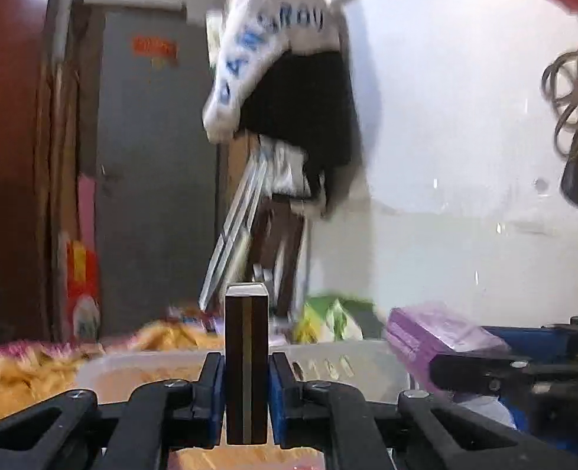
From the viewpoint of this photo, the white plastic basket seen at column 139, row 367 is 0.33 m away.
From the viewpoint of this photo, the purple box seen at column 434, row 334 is 0.21 m away.
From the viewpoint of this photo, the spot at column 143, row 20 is 2.35 m away.
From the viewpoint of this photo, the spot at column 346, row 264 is 1.43 m away.
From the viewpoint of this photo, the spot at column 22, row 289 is 1.95 m away.
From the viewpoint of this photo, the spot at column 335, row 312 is 0.84 m away.
